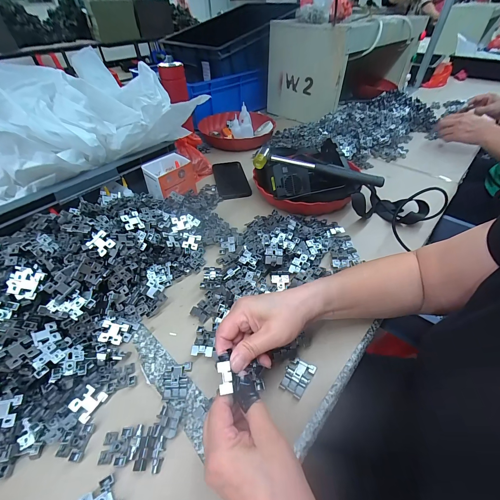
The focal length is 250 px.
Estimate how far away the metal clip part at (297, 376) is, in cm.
31.1
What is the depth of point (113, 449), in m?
0.27
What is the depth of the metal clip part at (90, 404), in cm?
29.3
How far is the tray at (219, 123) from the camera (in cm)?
80.5
